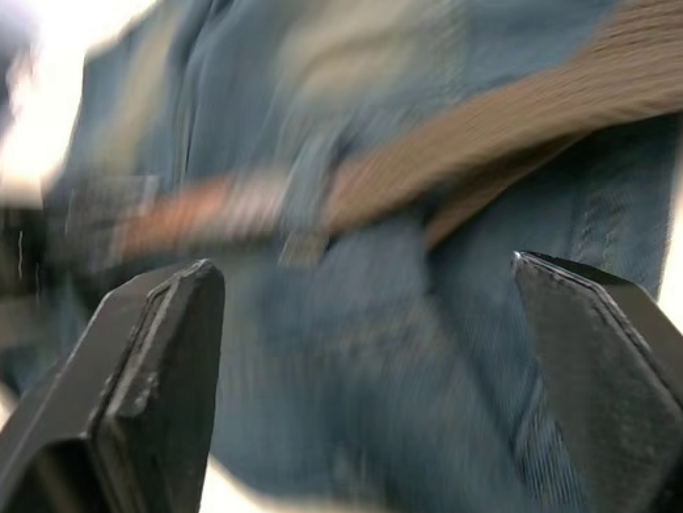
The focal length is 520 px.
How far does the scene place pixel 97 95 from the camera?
0.47 m

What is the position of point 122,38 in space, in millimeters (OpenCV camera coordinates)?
(-213, -212, 488)

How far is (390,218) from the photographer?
0.14 metres

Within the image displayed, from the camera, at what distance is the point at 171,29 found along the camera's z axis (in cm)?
38.3

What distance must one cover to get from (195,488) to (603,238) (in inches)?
3.84

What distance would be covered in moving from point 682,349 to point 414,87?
137mm

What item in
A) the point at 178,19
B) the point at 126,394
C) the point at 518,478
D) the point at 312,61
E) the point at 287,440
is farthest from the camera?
the point at 178,19

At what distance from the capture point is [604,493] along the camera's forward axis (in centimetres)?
7.2

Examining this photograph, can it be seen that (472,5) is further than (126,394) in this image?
Yes

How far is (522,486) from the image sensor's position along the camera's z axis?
0.11m

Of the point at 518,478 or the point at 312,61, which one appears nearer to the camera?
the point at 518,478

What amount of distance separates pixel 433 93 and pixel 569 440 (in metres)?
0.12

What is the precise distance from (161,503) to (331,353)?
0.288 feet

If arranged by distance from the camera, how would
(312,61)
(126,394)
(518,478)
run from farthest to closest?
1. (312,61)
2. (518,478)
3. (126,394)

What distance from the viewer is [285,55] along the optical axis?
0.25 metres

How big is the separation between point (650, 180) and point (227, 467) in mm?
155

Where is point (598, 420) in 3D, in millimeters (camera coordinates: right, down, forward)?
(37, 23, 73)

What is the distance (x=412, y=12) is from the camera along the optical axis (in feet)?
0.63

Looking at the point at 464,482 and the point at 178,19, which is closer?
the point at 464,482

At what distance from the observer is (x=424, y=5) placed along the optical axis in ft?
0.62

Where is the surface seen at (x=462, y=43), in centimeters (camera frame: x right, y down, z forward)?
(4.0, -7.1, 16.8)

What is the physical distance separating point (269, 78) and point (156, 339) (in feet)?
0.70

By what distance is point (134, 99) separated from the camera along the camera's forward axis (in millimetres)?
395
